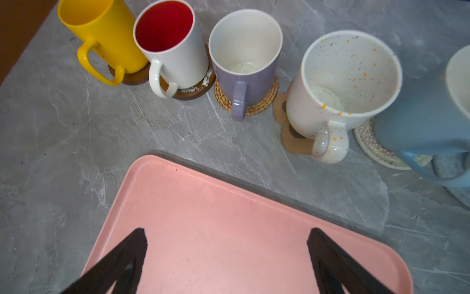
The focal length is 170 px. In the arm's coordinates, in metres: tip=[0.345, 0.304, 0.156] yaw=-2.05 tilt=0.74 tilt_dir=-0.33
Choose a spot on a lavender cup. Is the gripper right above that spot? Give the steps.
Lavender cup: pixel (262, 81)
Where the gripper would land: (241, 209)
Error right in the picture ≈ 0.033 m
Error up in the picture ≈ 0.143 m
Picture right, in the arm's axes = (cos(yaw), sin(yaw)) = (cos(-2.05), sin(-2.05)) = (-0.461, -0.887)
Picture up, in the arm's axes = (-sin(yaw), cos(yaw)) = (0.887, -0.461)
Move = error right * picture right + error up * picture up = 0.033 * (-0.461, -0.887) + 0.143 * (0.887, -0.461) = (0.112, -0.095) m
Goal = tip + move = (0.345, 0.304) + (0.112, -0.095) = (0.457, 0.209) m
Distance to move = sqrt(0.112^2 + (-0.095)^2) = 0.147 m
Lined up (within 0.02 m)? 0.147 >= 0.02, so no
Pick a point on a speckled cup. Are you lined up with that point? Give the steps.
Speckled cup: pixel (317, 109)
Where the gripper would land: (241, 209)
Error right in the picture ≈ 0.081 m
Error up in the picture ≈ 0.095 m
Picture right, in the arm's axes = (cos(yaw), sin(yaw)) = (cos(-2.05), sin(-2.05)) = (-0.461, -0.887)
Picture up, in the arm's axes = (-sin(yaw), cos(yaw)) = (0.887, -0.461)
Move = error right * picture right + error up * picture up = 0.081 * (-0.461, -0.887) + 0.095 * (0.887, -0.461) = (0.047, -0.116) m
Goal = tip + move = (0.345, 0.304) + (0.047, -0.116) = (0.392, 0.188) m
Distance to move = sqrt(0.047^2 + (-0.116)^2) = 0.125 m
Lined up (within 0.02 m)? 0.125 >= 0.02, so no
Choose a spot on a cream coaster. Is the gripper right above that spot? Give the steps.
Cream coaster: pixel (368, 145)
Where the gripper would land: (241, 209)
Error right in the picture ≈ 0.179 m
Error up in the picture ≈ 0.080 m
Picture right, in the arm's axes = (cos(yaw), sin(yaw)) = (cos(-2.05), sin(-2.05)) = (-0.461, -0.887)
Picture up, in the arm's axes = (-sin(yaw), cos(yaw)) = (0.887, -0.461)
Move = error right * picture right + error up * picture up = 0.179 * (-0.461, -0.887) + 0.080 * (0.887, -0.461) = (-0.012, -0.196) m
Goal = tip + move = (0.345, 0.304) + (-0.012, -0.196) = (0.333, 0.108) m
Distance to move = sqrt((-0.012)^2 + (-0.196)^2) = 0.196 m
Lined up (within 0.02 m)? 0.196 >= 0.02, so no
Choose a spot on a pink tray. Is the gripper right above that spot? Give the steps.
Pink tray: pixel (203, 198)
Where the gripper would land: (241, 209)
Error right in the picture ≈ -0.054 m
Error up in the picture ≈ 0.013 m
Picture right, in the arm's axes = (cos(yaw), sin(yaw)) = (cos(-2.05), sin(-2.05)) = (-0.461, -0.887)
Picture up, in the arm's axes = (-sin(yaw), cos(yaw)) = (0.887, -0.461)
Move = error right * picture right + error up * picture up = -0.054 * (-0.461, -0.887) + 0.013 * (0.887, -0.461) = (0.036, 0.042) m
Goal = tip + move = (0.345, 0.304) + (0.036, 0.042) = (0.381, 0.346) m
Distance to move = sqrt(0.036^2 + 0.042^2) = 0.055 m
Lined up (within 0.02 m)? 0.055 >= 0.02, so no
